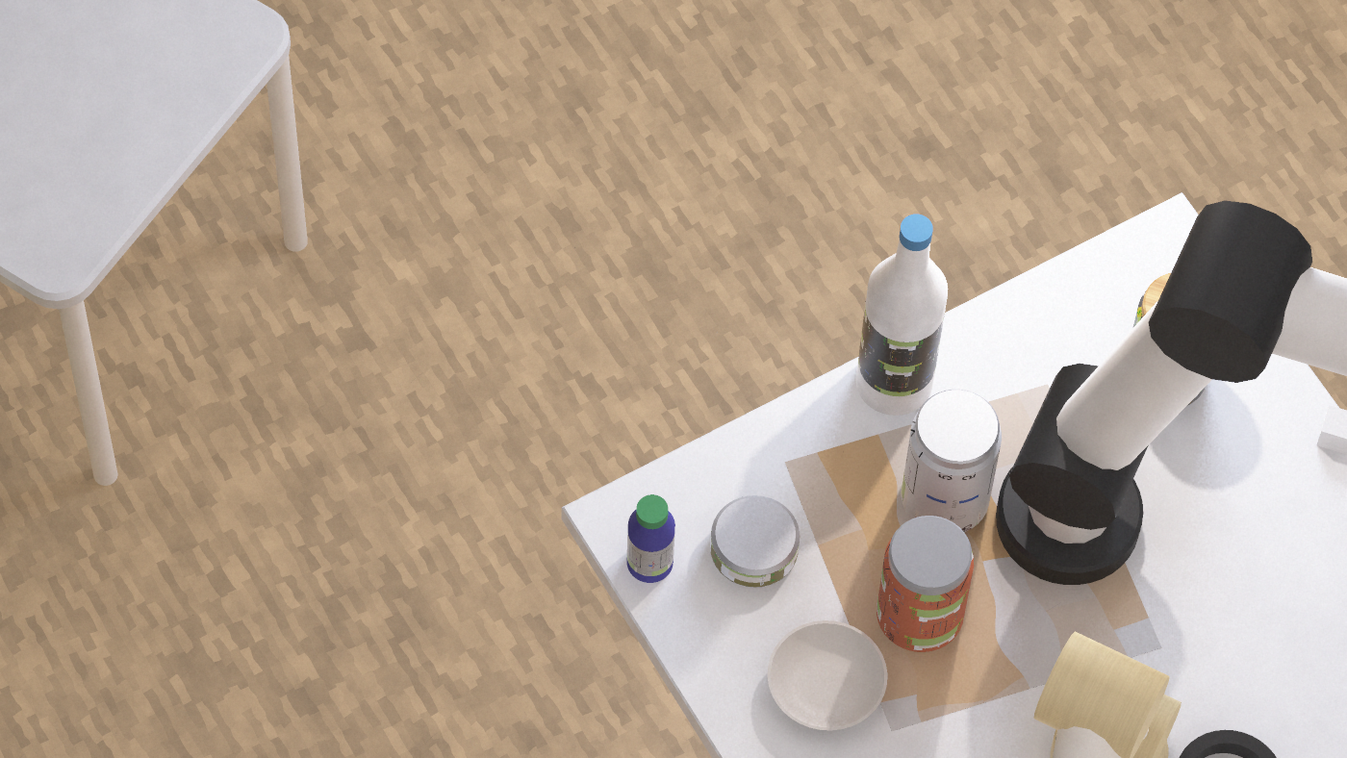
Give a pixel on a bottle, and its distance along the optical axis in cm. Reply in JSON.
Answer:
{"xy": [902, 324], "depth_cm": 410.1}

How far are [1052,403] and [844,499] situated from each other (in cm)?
26.4

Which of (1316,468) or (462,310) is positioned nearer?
(1316,468)

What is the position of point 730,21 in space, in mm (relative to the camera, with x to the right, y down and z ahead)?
(71, -444, 5405)

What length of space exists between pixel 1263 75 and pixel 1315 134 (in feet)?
0.336

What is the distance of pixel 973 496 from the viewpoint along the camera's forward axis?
4.133m

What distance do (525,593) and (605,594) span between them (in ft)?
0.303

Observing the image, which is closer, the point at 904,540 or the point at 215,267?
the point at 904,540

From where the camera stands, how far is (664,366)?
5174mm

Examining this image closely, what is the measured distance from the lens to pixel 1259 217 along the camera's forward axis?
3.707 metres

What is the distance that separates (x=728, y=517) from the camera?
4.168 meters

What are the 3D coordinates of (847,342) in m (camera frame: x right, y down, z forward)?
(0.207, -0.043, 5.195)

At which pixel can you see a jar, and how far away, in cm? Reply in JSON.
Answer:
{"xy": [952, 458], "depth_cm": 407.0}

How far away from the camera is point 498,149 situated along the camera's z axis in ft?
17.420

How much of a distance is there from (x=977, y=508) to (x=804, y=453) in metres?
0.187

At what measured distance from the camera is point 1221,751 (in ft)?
13.449

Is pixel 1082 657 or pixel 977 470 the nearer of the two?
pixel 1082 657

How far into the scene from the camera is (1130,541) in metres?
4.167

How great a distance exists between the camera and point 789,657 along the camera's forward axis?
412.6 cm
